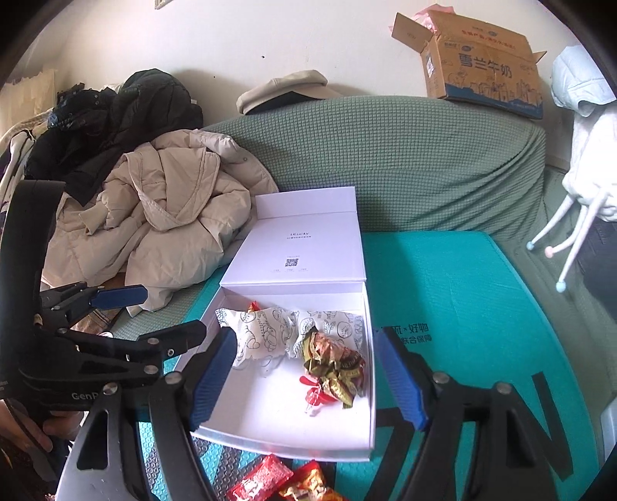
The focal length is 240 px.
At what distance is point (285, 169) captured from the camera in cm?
52.3

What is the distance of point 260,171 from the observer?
1.744 feet

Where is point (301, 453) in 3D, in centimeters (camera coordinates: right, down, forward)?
(-0.4, 16.9, 16.7)

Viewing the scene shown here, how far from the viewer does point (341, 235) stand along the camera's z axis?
414 millimetres

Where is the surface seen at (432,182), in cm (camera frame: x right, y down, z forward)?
(28.1, -18.6, 44.7)

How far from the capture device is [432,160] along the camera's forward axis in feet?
1.37

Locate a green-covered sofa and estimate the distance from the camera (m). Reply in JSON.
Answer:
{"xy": [405, 154], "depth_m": 0.431}

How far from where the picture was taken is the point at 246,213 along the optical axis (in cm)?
49.6

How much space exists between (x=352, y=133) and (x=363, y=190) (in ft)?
0.43

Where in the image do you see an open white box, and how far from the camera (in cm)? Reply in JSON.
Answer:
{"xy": [277, 416], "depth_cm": 22.6}

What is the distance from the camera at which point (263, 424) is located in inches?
8.61

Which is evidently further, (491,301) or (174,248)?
(174,248)

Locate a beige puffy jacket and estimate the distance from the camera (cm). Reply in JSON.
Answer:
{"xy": [173, 223], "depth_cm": 42.7}

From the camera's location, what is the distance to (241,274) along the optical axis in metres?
0.36

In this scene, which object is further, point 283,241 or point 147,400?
point 283,241

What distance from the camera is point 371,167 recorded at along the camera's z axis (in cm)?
46.8

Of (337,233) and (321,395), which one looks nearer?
(321,395)

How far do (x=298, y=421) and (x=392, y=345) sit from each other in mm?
188

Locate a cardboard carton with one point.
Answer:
(486, 65)

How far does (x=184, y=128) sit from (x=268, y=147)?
11.81 inches

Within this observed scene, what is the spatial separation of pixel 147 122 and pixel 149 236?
0.36 meters
